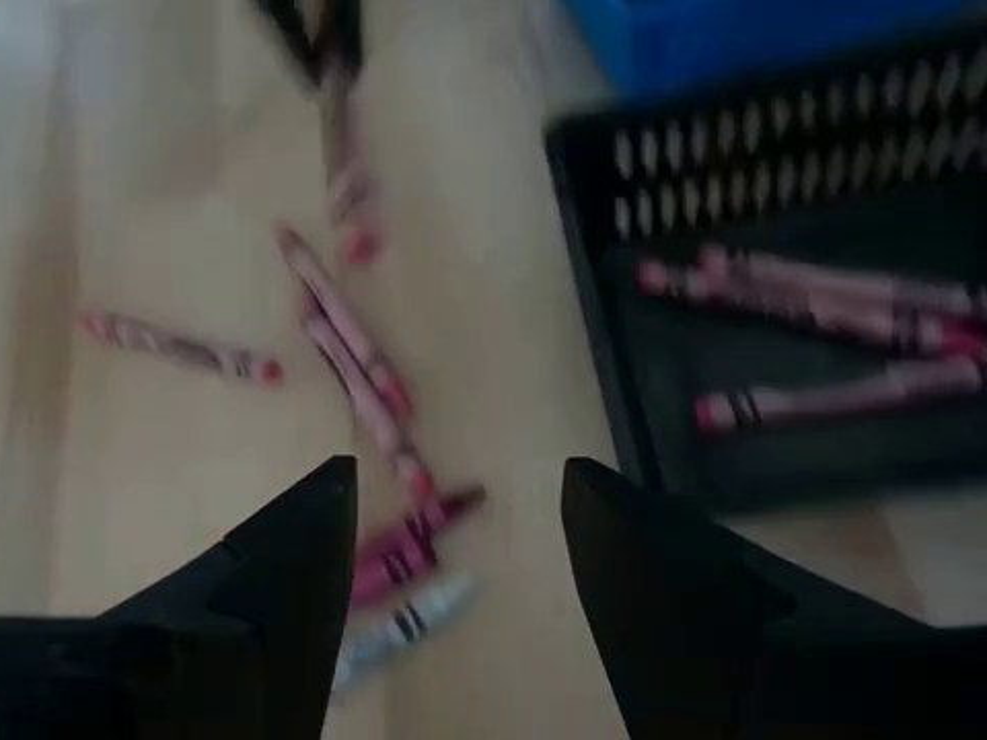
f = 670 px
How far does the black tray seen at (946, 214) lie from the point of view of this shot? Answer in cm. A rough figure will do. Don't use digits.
twenty centimetres
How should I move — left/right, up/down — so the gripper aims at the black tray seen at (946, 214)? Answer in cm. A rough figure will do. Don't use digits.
fifteen centimetres to the right, three centimetres up
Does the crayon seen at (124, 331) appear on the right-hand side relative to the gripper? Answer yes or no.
no
